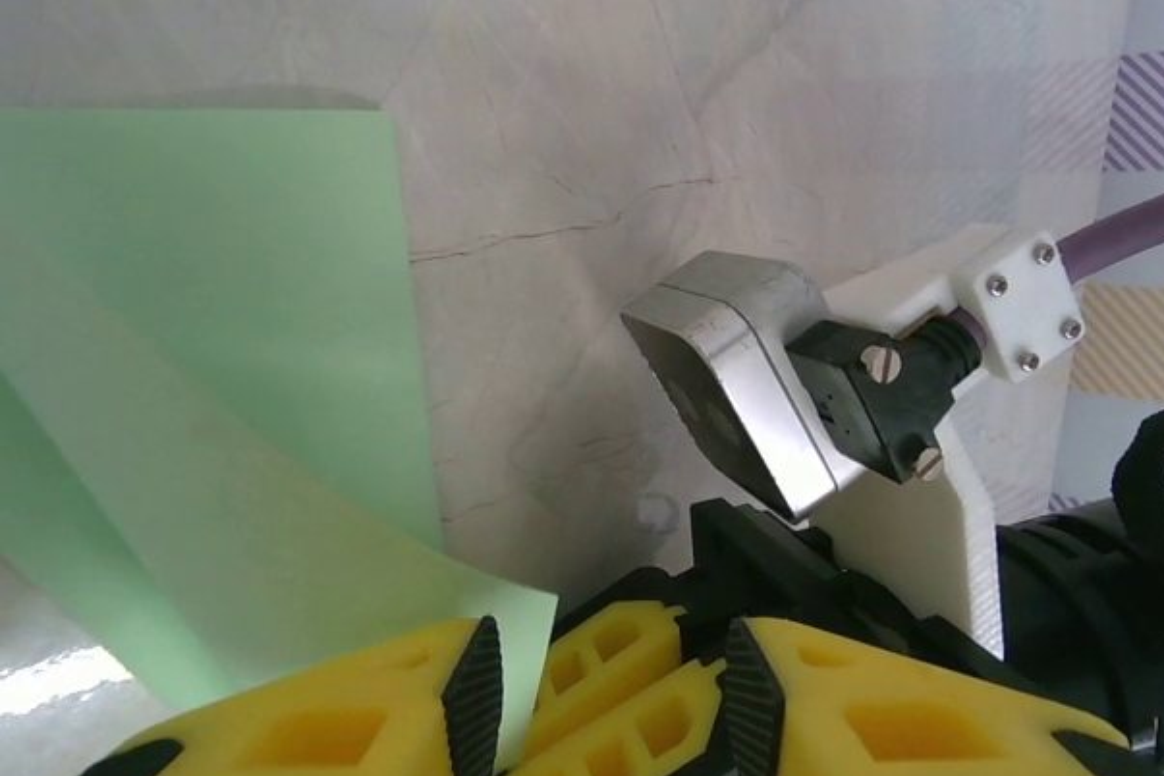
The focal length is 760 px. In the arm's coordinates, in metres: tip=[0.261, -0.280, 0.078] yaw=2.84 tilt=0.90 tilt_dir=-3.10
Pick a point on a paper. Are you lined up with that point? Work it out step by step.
Paper: pixel (232, 388)
Where the gripper would land, going straight down: (357, 539)
Offset right in the picture ≈ -0.017 m
Offset up in the picture ≈ 0.028 m
Picture right, in the arm's axes = (cos(yaw), sin(yaw)) = (cos(2.84), sin(2.84)) = (-0.955, 0.297)
Picture up, in the arm's axes = (-sin(yaw), cos(yaw)) = (-0.297, -0.955)
Move = offset right × picture right + offset up × picture up = -0.017 × (-0.955, 0.297) + 0.028 × (-0.297, -0.955) = (0.008, -0.032) m
New position = tip + move = (0.261, -0.280) + (0.008, -0.032) = (0.269, -0.312) m
Distance to move = √(0.008² + (-0.032)²) = 0.033 m
Lined up (within 0.02 m)? 0.033 ≥ 0.02, so no
